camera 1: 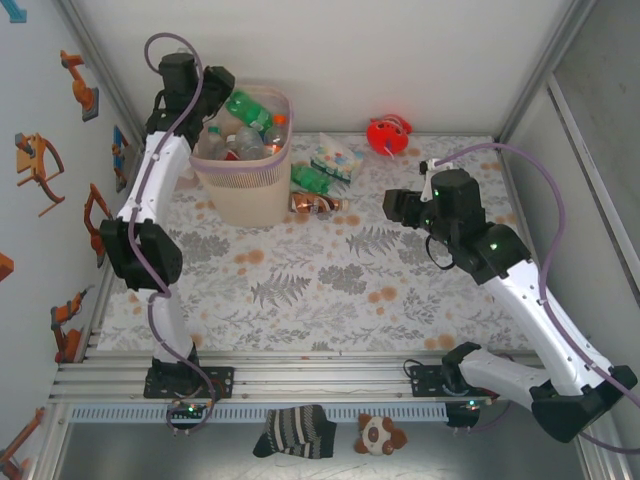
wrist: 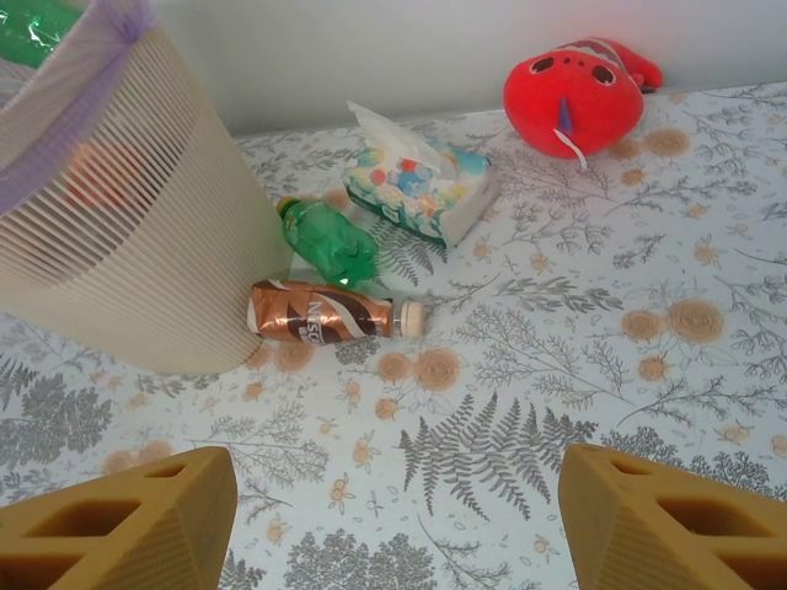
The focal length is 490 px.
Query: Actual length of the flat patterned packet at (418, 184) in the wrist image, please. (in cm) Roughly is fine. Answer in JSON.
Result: {"estimate_cm": 14}
